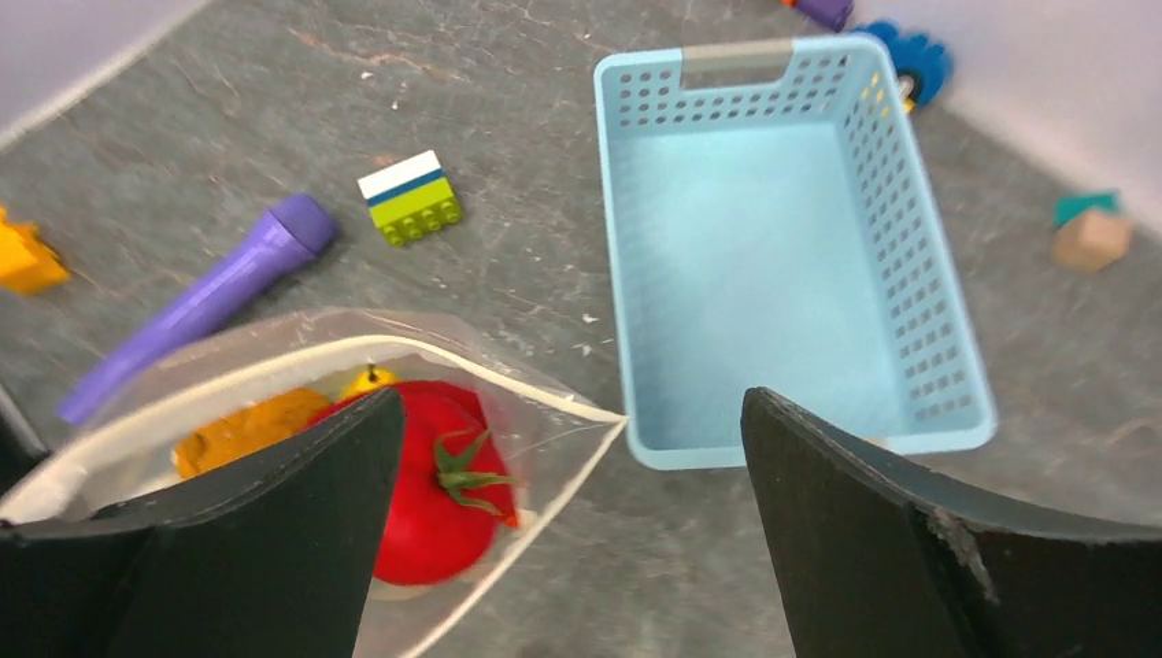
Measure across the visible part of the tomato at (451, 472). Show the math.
Actual size ~ 8.3 cm
Edge pixels: (441, 580), (460, 388)
Size in pixels = sqrt((460 - 441)**2 + (580 - 388)**2) = 193 px
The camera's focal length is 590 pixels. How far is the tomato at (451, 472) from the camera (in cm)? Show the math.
Distance from the camera = focal length * actual size / size in pixels = 590 * 8.3 / 193 = 25.4 cm
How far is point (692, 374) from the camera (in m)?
0.432
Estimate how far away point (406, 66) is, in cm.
54.0
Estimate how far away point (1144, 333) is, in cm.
43.0
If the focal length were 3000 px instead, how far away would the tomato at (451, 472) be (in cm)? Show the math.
Distance from the camera = focal length * actual size / size in pixels = 3000 * 8.3 / 193 = 129.0 cm
